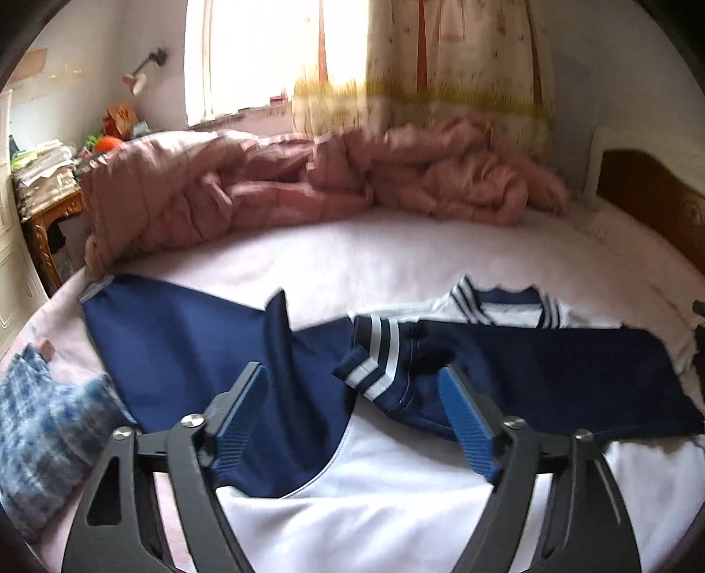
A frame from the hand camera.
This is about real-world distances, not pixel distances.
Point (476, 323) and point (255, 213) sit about 0.489m from each other.
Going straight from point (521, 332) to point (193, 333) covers 0.391m.
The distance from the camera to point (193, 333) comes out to 0.285m.
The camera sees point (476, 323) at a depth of 0.295m.
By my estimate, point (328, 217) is 0.599m from the camera.
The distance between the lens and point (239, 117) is 1.048m.
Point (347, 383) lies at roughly 0.230m from the camera.
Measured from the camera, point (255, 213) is 0.556m away.
